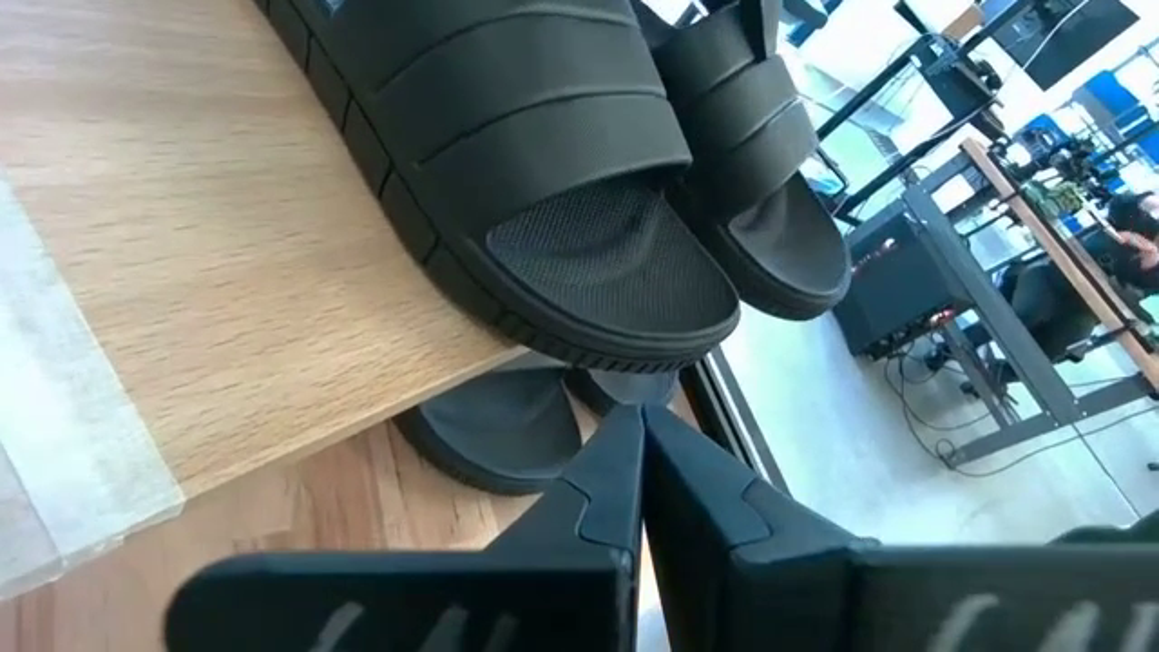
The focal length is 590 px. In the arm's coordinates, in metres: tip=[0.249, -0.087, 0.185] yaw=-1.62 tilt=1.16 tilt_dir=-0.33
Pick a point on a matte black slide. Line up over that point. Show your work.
Matte black slide: at (493, 98)
Spot straight below the gripper: (512, 525)
Error right in the picture ≈ -0.042 m
Error up in the picture ≈ 0.081 m
Picture right, in the arm's axes = (cos(yaw), sin(yaw)) = (cos(-1.62), sin(-1.62)) = (-0.049, -0.999)
Picture up, in the arm's axes = (-sin(yaw), cos(yaw)) = (0.999, -0.049)
Move = error right * picture right + error up * picture up = -0.042 * (-0.049, -0.999) + 0.081 * (0.999, -0.049) = (0.083, 0.038) m
Goal = tip + move = (0.249, -0.087) + (0.083, 0.038) = (0.332, -0.049) m
Distance to move = sqrt(0.083^2 + 0.038^2) = 0.091 m
Lined up before the move (within 0.02 m)? 0.091 >= 0.02, so no
